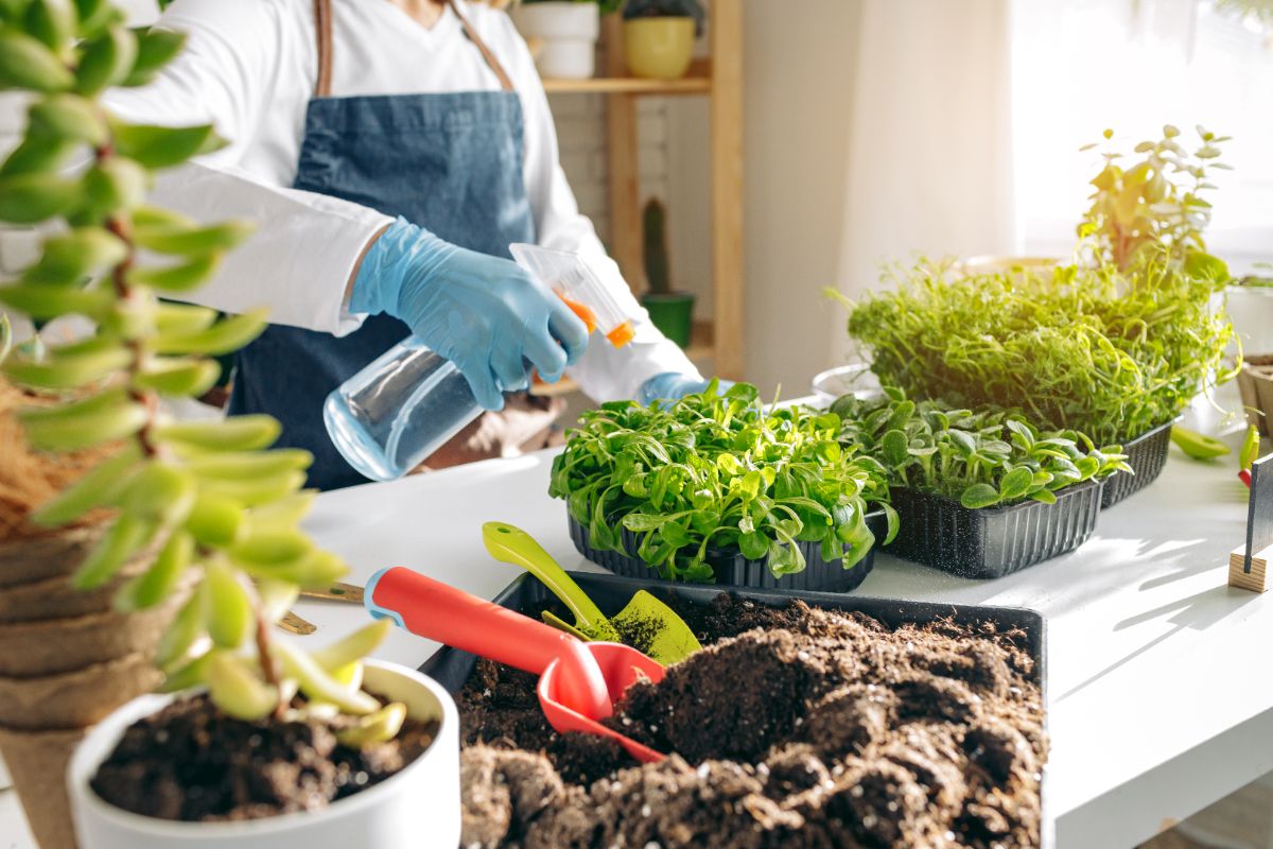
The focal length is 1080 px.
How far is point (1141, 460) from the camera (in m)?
1.07
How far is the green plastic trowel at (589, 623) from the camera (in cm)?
72.6
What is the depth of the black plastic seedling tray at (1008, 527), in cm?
87.6
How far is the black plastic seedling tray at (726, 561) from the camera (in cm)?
80.9
